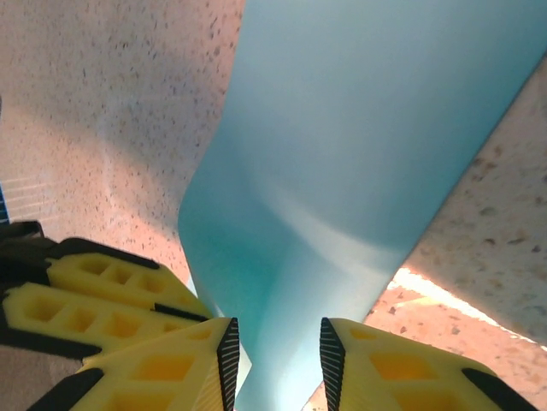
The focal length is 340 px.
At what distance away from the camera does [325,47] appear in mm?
106

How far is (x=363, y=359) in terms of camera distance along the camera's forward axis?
6.6 cm

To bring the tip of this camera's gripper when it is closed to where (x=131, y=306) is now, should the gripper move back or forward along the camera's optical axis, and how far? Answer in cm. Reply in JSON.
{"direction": "forward", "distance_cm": 2.1}

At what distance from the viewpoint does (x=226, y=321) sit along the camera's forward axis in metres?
0.09

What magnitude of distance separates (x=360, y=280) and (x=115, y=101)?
18.1 centimetres

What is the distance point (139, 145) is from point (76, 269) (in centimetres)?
10.0

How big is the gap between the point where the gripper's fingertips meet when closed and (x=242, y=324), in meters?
0.09

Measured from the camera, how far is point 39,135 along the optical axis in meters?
0.33

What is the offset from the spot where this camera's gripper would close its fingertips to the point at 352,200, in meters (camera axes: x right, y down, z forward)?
(0.025, -0.037, 0.021)

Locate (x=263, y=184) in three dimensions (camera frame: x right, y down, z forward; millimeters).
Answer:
(-5, -10, 140)

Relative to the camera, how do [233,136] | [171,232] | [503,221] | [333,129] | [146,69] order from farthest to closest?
[171,232] > [146,69] > [233,136] > [333,129] > [503,221]

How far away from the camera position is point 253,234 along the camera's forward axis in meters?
0.15

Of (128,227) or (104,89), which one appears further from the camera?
(128,227)

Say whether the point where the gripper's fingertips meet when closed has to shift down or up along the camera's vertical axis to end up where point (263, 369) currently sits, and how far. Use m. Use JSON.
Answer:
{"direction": "down", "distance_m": 0.049}

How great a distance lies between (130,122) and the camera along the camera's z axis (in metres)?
0.20

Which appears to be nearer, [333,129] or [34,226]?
[333,129]

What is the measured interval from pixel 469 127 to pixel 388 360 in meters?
0.06

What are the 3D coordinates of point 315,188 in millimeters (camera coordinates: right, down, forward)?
(15, -7, 123)

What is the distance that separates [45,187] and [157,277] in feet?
1.02

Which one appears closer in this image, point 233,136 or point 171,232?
point 233,136

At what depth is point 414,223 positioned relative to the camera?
0.333ft

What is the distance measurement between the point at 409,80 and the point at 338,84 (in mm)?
23

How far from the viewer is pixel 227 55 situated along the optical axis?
13.5 centimetres

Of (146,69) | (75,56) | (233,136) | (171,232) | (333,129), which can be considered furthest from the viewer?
(75,56)

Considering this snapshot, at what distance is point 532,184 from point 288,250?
0.09 metres

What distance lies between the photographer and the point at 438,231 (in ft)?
0.32

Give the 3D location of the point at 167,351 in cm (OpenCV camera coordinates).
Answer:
(-2.3, 3.0, 7.0)
